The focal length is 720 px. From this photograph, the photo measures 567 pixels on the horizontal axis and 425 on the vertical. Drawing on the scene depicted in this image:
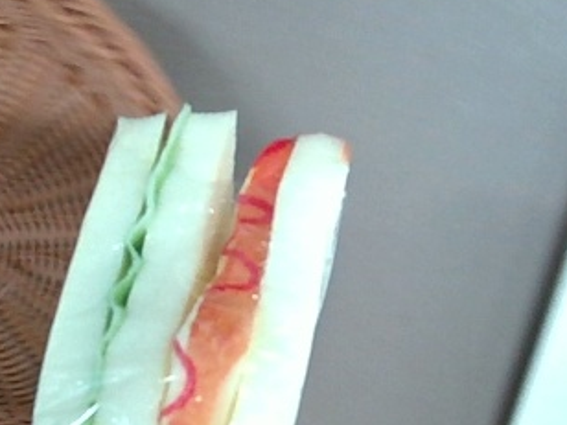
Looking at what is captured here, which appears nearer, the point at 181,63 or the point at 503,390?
the point at 181,63

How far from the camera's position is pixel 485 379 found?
0.377m

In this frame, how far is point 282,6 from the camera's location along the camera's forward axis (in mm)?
345

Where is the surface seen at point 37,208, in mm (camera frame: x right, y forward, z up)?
(-121, 348, 2)

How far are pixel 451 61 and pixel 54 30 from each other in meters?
0.182

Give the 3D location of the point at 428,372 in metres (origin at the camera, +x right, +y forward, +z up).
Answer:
(0.076, 0.378, -0.085)

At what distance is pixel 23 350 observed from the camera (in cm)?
36.8

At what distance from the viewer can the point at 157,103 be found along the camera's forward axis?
0.981 feet

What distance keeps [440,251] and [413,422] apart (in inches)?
3.80

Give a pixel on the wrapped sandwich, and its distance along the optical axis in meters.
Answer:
(183,396), 0.113 meters

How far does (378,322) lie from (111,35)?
0.193 m

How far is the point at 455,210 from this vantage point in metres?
0.360

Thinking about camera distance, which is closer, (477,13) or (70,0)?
(70,0)

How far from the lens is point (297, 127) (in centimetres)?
35.6

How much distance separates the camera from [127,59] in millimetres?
297

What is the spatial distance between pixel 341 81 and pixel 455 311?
0.428ft

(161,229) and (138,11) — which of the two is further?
(138,11)

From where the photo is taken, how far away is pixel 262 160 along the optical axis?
0.149 metres
